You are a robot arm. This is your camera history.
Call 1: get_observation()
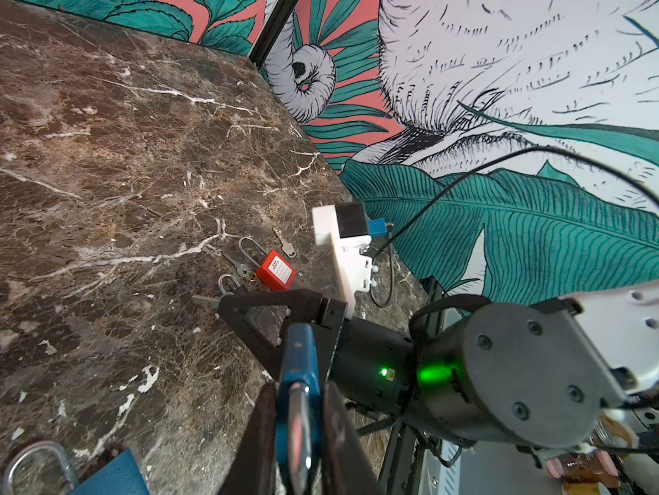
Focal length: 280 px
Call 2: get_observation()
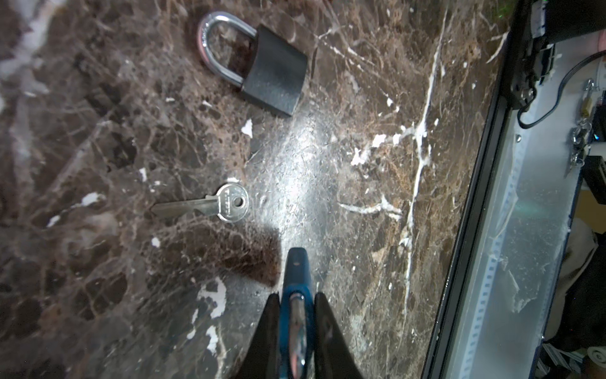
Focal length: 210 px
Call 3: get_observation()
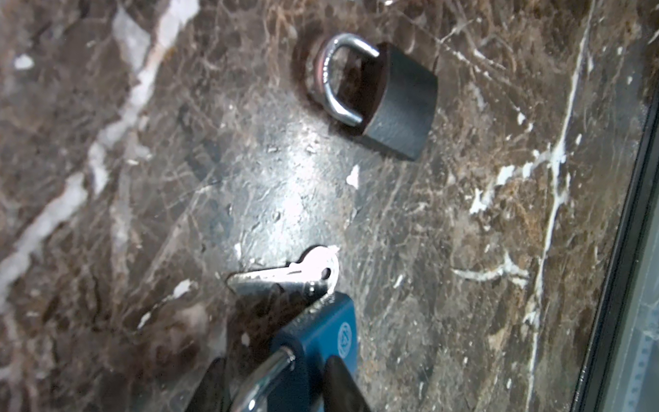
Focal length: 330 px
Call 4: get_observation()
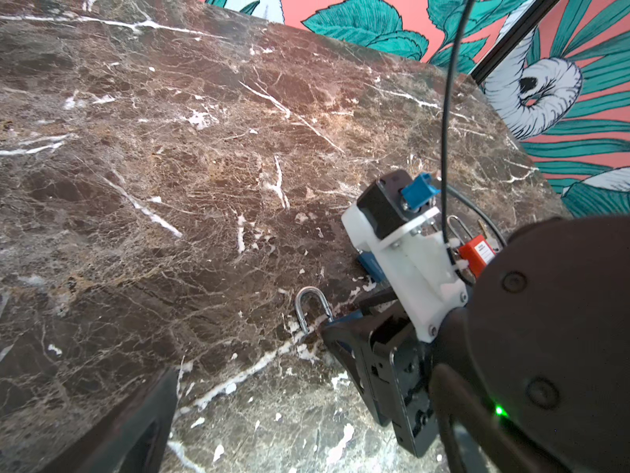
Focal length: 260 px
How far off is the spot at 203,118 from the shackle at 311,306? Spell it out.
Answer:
twenty-three centimetres
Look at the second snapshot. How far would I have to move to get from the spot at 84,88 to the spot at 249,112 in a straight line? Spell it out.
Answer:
six centimetres
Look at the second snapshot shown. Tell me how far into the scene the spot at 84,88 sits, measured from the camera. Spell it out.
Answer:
eight centimetres
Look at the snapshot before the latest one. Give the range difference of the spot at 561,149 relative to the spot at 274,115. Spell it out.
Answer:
eleven centimetres
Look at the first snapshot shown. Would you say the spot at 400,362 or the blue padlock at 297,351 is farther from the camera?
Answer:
the spot at 400,362
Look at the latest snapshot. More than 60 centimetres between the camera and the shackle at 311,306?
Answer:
no
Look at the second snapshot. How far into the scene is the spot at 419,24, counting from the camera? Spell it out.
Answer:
seventeen centimetres
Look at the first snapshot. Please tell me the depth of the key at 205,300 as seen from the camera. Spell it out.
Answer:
twenty-seven centimetres
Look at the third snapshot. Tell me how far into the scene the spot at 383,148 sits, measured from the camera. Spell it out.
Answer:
twelve centimetres
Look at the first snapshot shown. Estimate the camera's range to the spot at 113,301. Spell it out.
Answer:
twenty-three centimetres
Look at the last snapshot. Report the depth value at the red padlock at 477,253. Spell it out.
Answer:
thirty-six centimetres
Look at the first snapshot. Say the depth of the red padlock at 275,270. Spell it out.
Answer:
thirty-six centimetres
